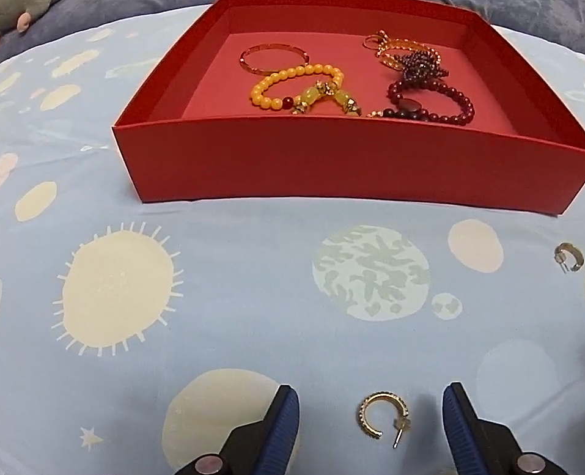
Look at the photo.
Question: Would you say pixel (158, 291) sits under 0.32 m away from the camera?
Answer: Yes

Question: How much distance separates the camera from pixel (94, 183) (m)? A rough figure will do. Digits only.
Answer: 0.21

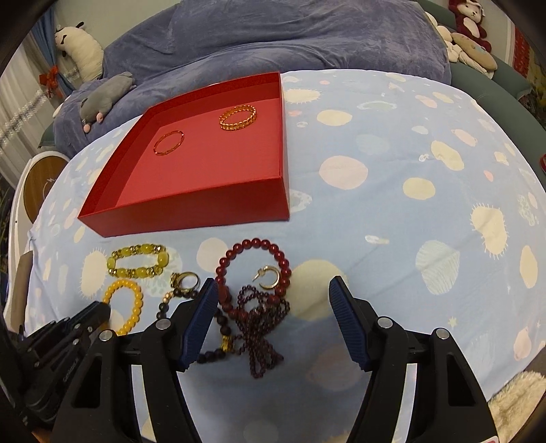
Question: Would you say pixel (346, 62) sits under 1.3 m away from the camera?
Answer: Yes

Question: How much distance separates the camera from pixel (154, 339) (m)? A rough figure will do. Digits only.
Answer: 0.06

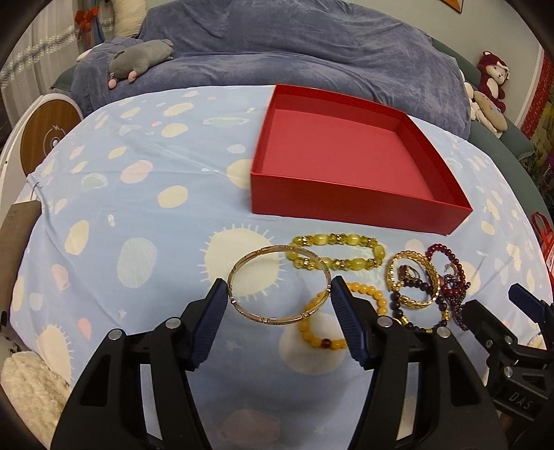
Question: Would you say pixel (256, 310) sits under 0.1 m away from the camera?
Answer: No

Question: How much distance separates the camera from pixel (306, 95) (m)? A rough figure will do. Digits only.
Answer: 0.31

